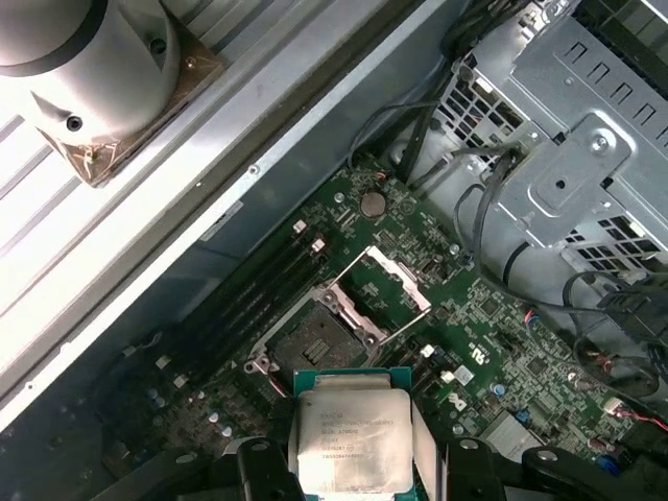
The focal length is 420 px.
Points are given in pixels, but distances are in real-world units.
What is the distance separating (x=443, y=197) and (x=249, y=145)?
0.680 feet

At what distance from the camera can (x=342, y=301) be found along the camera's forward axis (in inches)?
12.59

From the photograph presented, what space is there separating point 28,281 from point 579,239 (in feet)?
1.53

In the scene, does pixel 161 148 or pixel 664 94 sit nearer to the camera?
pixel 664 94

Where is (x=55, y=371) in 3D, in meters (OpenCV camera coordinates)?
(-0.123, 0.052, 0.183)

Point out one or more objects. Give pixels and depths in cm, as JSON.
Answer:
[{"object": "cpu cover", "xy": [391, 283], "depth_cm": 33.0}]

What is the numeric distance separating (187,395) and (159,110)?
24.1 cm

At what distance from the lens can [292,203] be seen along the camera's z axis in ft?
1.06

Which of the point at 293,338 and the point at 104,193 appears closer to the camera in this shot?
the point at 293,338

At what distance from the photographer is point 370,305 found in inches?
12.96

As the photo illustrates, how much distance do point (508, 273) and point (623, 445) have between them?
0.15 m

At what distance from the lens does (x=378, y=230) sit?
1.094 feet

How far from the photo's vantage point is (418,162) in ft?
1.16

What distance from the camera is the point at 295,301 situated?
0.33m

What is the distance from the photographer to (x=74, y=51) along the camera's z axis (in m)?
0.27

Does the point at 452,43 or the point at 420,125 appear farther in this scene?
the point at 420,125

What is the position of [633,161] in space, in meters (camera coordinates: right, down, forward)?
(0.185, -0.058, 0.251)

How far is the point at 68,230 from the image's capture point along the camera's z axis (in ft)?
1.20
